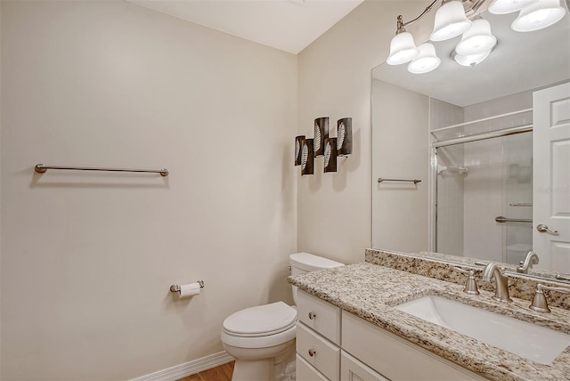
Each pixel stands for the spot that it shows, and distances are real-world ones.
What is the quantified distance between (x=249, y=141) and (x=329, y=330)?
1.45 meters

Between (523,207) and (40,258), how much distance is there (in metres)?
2.26

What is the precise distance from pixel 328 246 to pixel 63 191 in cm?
164

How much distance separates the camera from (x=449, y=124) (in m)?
1.26

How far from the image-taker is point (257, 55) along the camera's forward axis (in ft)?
6.97

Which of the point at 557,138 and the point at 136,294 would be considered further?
the point at 136,294

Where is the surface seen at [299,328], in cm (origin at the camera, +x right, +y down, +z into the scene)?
(7, 62, 121)

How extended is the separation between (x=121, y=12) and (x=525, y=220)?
2332 mm

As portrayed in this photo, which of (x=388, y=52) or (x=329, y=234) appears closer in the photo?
(x=388, y=52)

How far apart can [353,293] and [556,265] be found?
69cm

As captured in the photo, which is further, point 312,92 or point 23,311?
point 312,92

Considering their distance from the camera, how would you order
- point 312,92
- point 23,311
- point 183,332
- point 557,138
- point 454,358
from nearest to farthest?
point 454,358, point 557,138, point 23,311, point 183,332, point 312,92

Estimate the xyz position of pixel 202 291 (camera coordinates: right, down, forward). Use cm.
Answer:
(-57, 70, 188)

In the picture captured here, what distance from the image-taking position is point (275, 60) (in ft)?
7.25

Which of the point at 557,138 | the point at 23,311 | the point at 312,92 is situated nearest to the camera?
the point at 557,138

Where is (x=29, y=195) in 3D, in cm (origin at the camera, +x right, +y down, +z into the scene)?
(-134, 3, 143)

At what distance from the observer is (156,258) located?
68.2 inches

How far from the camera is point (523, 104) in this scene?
1.02 metres

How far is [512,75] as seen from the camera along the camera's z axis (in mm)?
1048

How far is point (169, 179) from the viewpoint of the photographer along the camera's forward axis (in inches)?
70.2

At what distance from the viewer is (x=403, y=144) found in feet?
4.84

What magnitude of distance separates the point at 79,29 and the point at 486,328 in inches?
93.9

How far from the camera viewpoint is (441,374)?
2.28 ft
